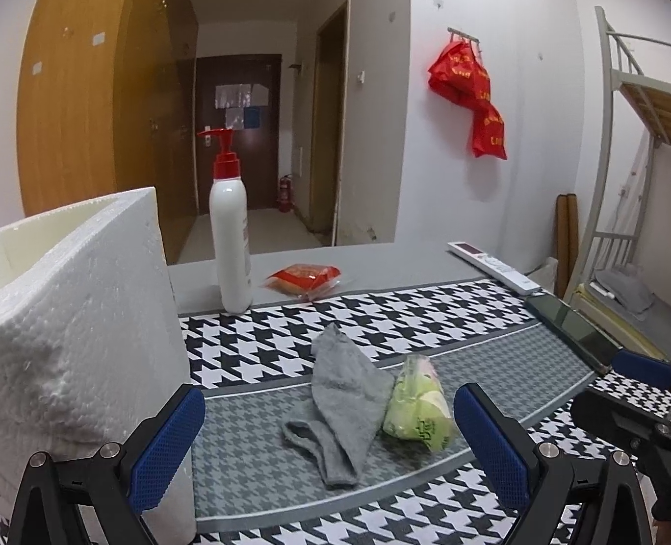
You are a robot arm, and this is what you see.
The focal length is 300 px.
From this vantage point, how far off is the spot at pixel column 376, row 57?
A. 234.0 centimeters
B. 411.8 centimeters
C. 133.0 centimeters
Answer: C
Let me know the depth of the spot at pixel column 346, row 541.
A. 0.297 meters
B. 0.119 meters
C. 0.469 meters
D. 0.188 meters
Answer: B
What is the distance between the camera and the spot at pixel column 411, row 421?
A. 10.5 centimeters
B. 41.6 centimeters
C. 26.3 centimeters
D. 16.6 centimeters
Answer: D
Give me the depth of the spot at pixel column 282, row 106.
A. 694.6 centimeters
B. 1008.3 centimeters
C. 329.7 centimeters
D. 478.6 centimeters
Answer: C
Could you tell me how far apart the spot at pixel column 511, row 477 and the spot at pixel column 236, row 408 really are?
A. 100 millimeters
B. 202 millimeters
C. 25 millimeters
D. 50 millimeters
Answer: B
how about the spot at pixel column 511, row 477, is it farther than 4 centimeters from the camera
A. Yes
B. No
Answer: A
